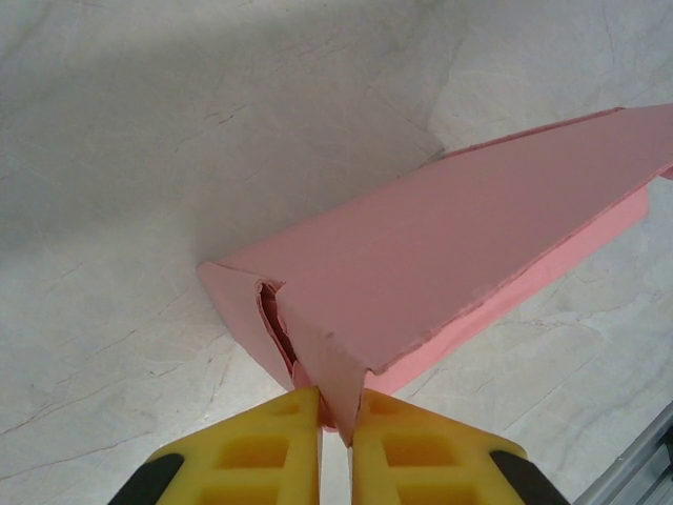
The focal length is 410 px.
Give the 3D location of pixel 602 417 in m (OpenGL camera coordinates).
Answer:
(0.210, -0.126, -0.316)

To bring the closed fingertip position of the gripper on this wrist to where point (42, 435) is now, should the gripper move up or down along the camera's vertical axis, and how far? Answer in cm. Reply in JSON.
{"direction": "down", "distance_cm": 3.7}

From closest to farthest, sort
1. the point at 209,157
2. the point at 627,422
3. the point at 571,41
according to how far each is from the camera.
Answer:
the point at 209,157 < the point at 571,41 < the point at 627,422

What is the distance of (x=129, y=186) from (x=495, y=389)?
0.243m

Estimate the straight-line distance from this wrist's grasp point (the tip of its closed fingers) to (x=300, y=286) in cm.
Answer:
2.9

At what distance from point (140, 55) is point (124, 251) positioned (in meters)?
0.083

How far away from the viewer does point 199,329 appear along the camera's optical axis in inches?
7.34

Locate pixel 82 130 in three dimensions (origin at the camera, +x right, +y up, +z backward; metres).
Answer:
(-0.100, 0.050, -0.165)

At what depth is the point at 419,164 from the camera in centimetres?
23.5

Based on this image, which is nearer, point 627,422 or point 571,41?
point 571,41

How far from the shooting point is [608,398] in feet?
1.044

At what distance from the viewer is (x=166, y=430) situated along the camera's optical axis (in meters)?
0.181

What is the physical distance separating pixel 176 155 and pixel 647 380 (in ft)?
1.303

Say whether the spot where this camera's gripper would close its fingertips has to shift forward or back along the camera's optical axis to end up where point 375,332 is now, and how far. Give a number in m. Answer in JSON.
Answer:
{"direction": "back", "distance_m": 0.017}

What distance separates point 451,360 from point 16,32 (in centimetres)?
26.1

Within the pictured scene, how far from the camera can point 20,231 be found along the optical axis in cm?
15.7

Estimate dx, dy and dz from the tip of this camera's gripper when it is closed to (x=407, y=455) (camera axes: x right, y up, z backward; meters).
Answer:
(0.013, 0.000, 0.021)

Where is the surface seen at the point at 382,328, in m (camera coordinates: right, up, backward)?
(0.009, -0.014, -0.076)

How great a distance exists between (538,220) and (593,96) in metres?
0.271

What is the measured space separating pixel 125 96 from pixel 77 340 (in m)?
0.103

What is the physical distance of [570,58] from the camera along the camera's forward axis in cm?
28.9

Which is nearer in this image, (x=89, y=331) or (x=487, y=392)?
(x=89, y=331)

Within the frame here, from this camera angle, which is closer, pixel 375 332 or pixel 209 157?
pixel 375 332

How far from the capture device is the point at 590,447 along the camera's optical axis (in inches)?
12.21

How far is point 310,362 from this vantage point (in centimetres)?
9.1

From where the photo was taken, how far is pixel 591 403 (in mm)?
309

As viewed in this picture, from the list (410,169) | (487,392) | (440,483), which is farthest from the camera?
(487,392)
